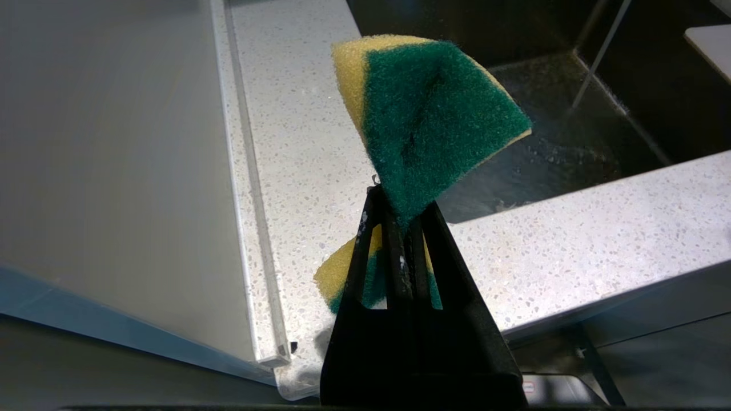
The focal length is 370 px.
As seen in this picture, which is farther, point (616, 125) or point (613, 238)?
point (616, 125)

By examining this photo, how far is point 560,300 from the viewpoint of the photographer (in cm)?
32.6

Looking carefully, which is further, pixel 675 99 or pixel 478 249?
pixel 675 99

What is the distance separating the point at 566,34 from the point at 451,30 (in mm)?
257

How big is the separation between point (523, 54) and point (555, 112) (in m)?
0.161

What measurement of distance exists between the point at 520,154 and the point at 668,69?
27.0 cm

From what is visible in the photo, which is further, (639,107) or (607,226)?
(639,107)

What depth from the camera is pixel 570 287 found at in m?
0.331

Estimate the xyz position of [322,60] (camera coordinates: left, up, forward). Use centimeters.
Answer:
(5.9, 20.7, 50.9)

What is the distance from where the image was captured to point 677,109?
1.988 ft

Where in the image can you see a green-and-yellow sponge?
[429,120]

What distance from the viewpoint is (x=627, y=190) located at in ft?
1.248

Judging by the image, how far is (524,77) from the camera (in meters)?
0.769

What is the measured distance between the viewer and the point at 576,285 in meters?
0.332

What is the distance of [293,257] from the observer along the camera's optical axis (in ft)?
1.163

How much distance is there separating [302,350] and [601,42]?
2.633 ft

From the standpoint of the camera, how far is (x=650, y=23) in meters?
0.622

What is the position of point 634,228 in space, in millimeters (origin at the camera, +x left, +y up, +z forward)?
(-264, -16, 360)
